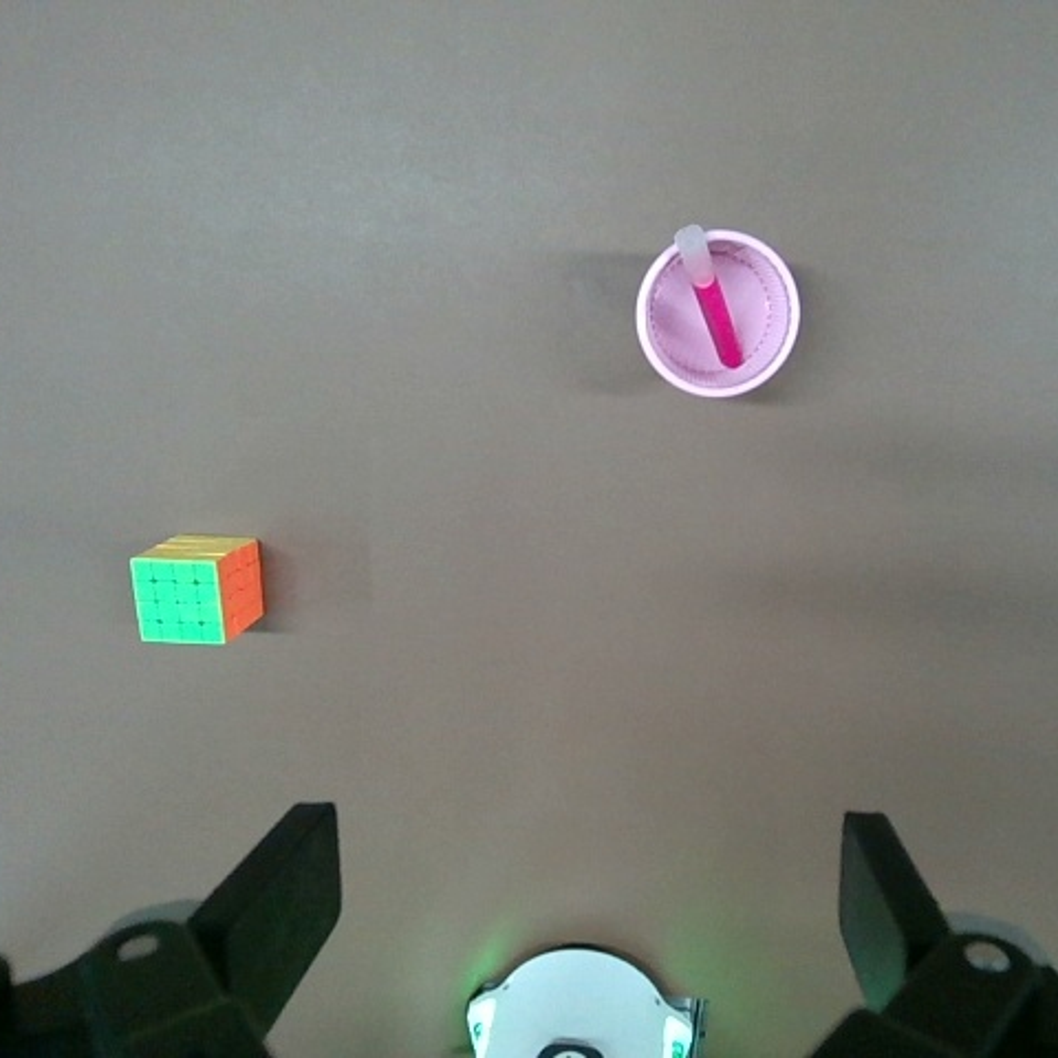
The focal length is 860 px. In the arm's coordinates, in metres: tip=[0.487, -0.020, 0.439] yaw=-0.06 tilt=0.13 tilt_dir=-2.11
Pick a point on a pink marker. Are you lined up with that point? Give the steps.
Pink marker: pixel (693, 247)
Spot straight below the gripper: (664, 501)
Gap right in the picture: about 0.021 m
Gap up in the picture: about 0.155 m
Picture right, in the arm's axes = (cos(yaw), sin(yaw)) = (cos(-0.06), sin(-0.06)) = (0.998, -0.060)
Picture up, in the arm's axes = (-sin(yaw), cos(yaw)) = (0.060, 0.998)
Move = gap right * picture right + gap up * picture up = 0.021 * (0.998, -0.060) + 0.155 * (0.060, 0.998) = (0.030, 0.153) m
Target = tip + move = (0.487, -0.020) + (0.030, 0.153) = (0.517, 0.133) m
Distance to move = sqrt(0.030^2 + 0.153^2) = 0.156 m
Lined up (within 0.02 m)? 0.156 >= 0.02, so no
